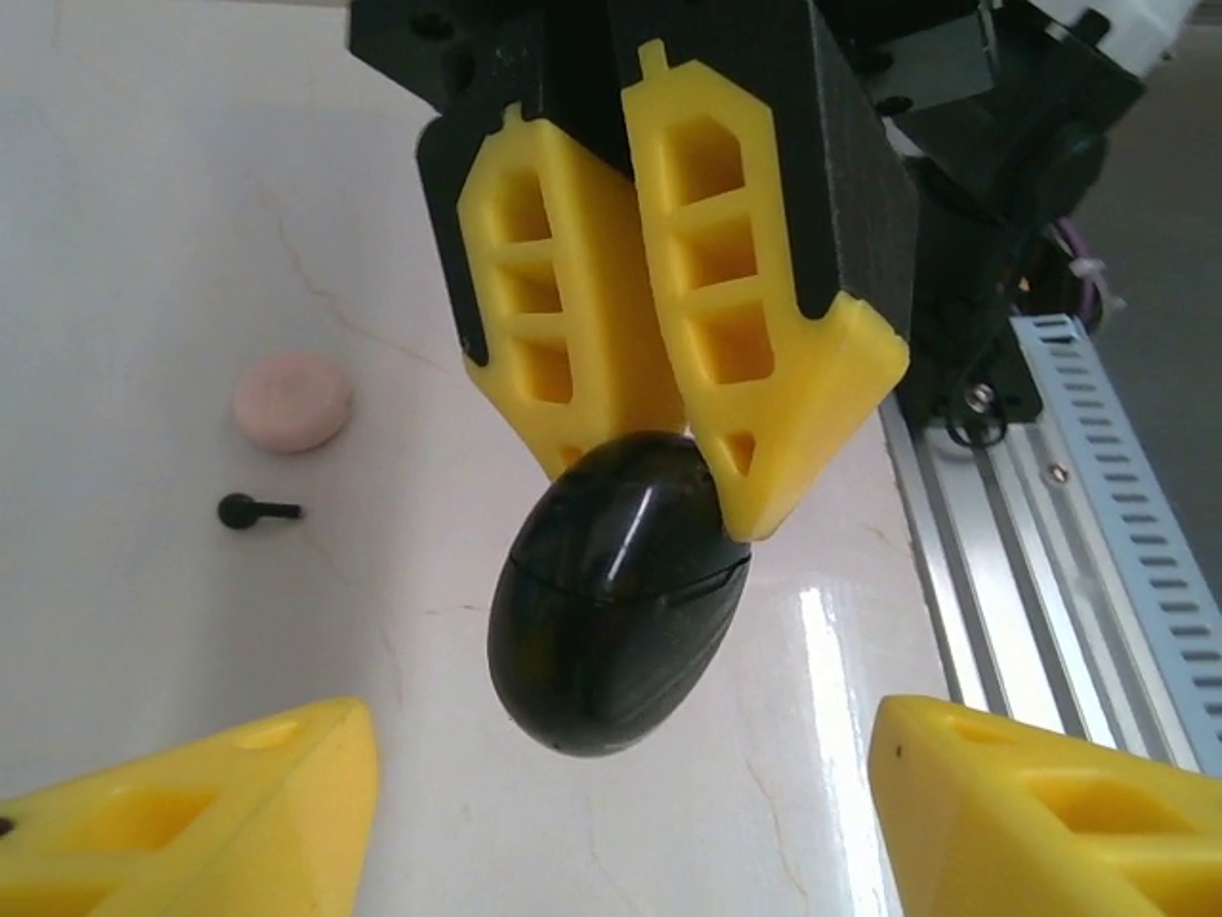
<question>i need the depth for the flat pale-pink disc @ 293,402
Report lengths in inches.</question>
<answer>I'd estimate 12.9 inches.</answer>
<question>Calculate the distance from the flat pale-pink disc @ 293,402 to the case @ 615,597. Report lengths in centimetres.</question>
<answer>Around 27.7 centimetres, point to point.</answer>
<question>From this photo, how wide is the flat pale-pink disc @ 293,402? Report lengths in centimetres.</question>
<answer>5.0 centimetres</answer>
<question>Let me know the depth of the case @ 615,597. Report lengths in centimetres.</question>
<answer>Approximately 9.3 centimetres.</answer>
